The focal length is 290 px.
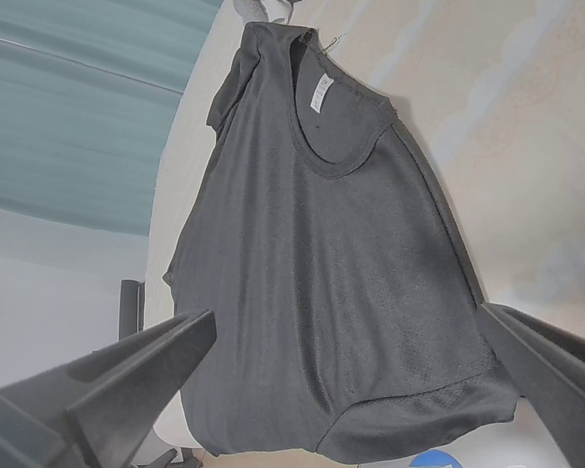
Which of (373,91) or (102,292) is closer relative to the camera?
(373,91)

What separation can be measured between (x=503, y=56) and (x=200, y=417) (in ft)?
1.87

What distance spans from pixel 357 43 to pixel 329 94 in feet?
0.15

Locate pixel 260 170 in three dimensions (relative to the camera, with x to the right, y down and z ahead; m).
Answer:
(-0.035, -0.066, 0.302)

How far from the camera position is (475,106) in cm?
10.8

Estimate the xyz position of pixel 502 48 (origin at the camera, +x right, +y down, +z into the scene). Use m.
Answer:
(0.097, -0.083, 0.092)

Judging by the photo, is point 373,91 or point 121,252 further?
point 121,252

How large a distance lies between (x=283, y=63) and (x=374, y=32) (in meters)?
0.13

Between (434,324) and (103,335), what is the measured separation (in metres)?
2.83

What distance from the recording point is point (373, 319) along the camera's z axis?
0.503 ft

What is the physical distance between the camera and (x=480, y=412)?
0.308 feet

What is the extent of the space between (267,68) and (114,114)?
1805 millimetres

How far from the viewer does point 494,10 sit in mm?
93

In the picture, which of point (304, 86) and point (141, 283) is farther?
point (141, 283)

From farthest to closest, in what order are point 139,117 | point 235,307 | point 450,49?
point 139,117
point 235,307
point 450,49

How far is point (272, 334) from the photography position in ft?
0.82

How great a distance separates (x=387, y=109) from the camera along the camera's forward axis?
0.491ft

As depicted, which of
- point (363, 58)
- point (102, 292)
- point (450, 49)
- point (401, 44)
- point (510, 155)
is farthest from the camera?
point (102, 292)

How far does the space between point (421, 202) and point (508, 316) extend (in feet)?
0.23

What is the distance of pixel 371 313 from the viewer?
155mm

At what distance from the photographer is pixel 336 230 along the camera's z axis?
0.608 feet

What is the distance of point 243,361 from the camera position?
11.83 inches

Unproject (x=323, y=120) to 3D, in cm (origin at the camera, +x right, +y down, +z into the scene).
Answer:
(2.3, -8.7, 21.1)
